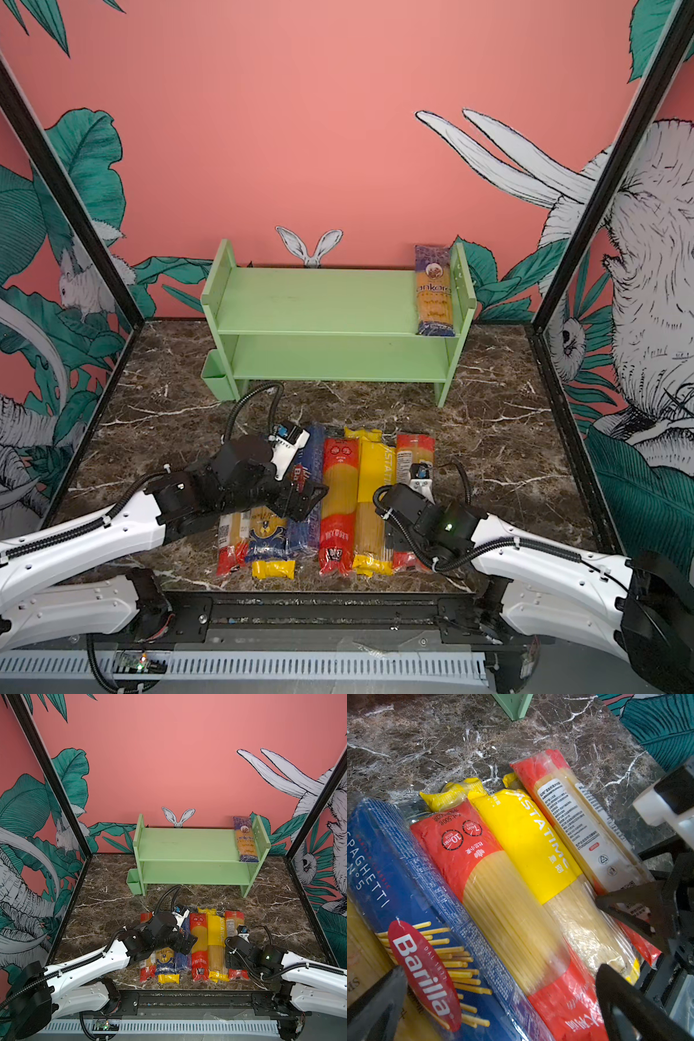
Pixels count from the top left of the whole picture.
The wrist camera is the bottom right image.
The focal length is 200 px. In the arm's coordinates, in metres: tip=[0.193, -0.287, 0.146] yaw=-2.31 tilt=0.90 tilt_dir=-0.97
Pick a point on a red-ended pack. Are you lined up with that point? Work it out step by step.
Red-ended pack: at (498, 890)
Where the gripper would land if it went straight down: (477, 968)
Gap right in the image ≈ 0.020 m
Gap up in the image ≈ 0.059 m
Image right, in the arm's axes = (cos(yaw), sin(yaw)) = (cos(-2.31), sin(-2.31)) = (-0.674, -0.739)
Image up, in the arm's axes = (-sin(yaw), cos(yaw)) = (0.739, -0.674)
Move = gap right * image right + gap up * image up = 0.020 * (-0.674, -0.739) + 0.059 * (0.739, -0.674) = (0.030, -0.055) m
Goal = tip + move = (0.193, -0.287) + (0.030, -0.055) = (0.223, -0.342) m
Length of the move = sqrt(0.030^2 + (-0.055)^2) = 0.063 m
Lined up (within 0.02 m)? 0.063 >= 0.02, so no
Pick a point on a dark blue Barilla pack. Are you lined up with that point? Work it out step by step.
Dark blue Barilla pack: at (407, 906)
Where the gripper would land if it went straight down: (477, 968)
Gap right in the image ≈ -0.054 m
Gap up in the image ≈ 0.040 m
Image right, in the arm's axes = (cos(yaw), sin(yaw)) = (cos(-2.31), sin(-2.31)) = (-0.674, -0.739)
Image up, in the arm's axes = (-sin(yaw), cos(yaw)) = (0.739, -0.674)
Move = gap right * image right + gap up * image up = -0.054 * (-0.674, -0.739) + 0.040 * (0.739, -0.674) = (0.066, 0.013) m
Goal = tip + move = (0.193, -0.287) + (0.066, 0.013) = (0.259, -0.274) m
Length of the move = sqrt(0.066^2 + 0.013^2) = 0.067 m
Lined up (within 0.02 m)? 0.067 >= 0.02, so no
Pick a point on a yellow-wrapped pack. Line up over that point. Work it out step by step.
Yellow-wrapped pack: at (537, 839)
Where the gripper would land if it went straight down: (477, 968)
Gap right in the image ≈ 0.075 m
Gap up in the image ≈ 0.128 m
Image right, in the arm's axes = (cos(yaw), sin(yaw)) = (cos(-2.31), sin(-2.31)) = (-0.674, -0.739)
Image up, in the arm's axes = (-sin(yaw), cos(yaw)) = (0.739, -0.674)
Move = gap right * image right + gap up * image up = 0.075 * (-0.674, -0.739) + 0.128 * (0.739, -0.674) = (0.044, -0.142) m
Goal = tip + move = (0.193, -0.287) + (0.044, -0.142) = (0.237, -0.429) m
Length of the move = sqrt(0.044^2 + (-0.142)^2) = 0.149 m
Lined up already (within 0.02 m)? 0.149 >= 0.02, so no
